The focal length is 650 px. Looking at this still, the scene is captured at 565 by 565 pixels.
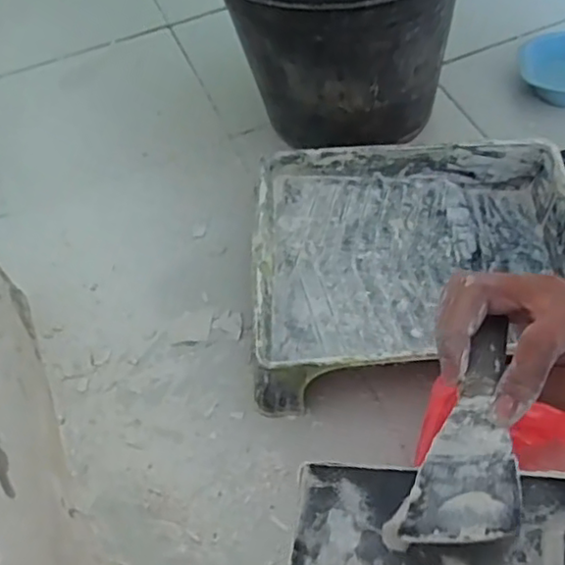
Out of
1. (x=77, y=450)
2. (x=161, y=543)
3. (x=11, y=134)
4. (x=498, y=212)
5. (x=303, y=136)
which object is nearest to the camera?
(x=161, y=543)

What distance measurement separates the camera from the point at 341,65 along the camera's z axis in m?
0.714

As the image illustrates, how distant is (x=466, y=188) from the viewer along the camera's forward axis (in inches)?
30.43

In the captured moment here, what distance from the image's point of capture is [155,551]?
59.1cm

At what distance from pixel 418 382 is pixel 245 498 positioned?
0.200 m

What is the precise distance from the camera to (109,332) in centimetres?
73.8

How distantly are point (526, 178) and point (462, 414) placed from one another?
1.771ft

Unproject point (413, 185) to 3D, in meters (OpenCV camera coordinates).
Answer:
(0.156, -0.114, 0.763)

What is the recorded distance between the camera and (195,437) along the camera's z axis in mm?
650

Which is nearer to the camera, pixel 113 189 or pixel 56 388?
pixel 56 388

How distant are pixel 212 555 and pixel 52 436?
0.679 ft

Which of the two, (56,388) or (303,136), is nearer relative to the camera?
(56,388)

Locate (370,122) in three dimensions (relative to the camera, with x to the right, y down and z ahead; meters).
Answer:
(0.108, -0.195, 0.795)

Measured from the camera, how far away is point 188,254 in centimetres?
79.4

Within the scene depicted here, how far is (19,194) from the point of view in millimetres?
894

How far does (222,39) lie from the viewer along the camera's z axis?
3.324ft

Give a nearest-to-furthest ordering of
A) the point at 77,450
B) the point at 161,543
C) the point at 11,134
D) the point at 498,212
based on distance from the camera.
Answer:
the point at 161,543
the point at 77,450
the point at 498,212
the point at 11,134

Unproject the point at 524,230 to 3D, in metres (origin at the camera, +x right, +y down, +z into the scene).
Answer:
(0.284, -0.062, 0.740)

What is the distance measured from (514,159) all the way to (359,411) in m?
0.354

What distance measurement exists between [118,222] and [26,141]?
22.3 centimetres

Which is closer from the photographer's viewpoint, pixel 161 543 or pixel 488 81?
pixel 161 543

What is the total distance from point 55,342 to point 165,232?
0.182 meters

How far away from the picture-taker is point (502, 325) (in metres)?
0.337
